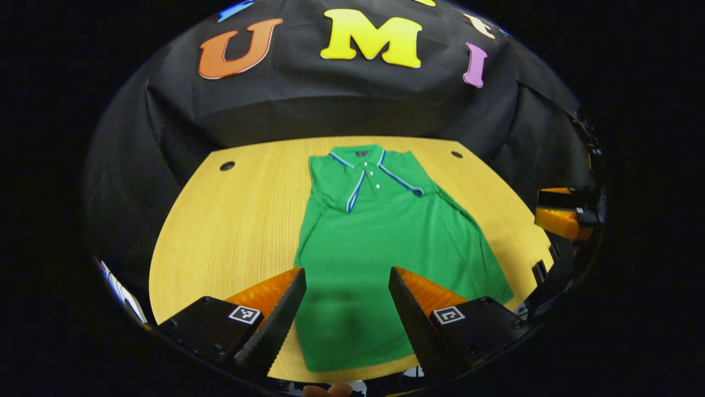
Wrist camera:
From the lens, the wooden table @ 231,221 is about 283mm away.
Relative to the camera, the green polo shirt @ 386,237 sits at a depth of 284mm.
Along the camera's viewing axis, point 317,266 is 238mm out.
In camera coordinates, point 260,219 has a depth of 295mm.
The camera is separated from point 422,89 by 473mm.
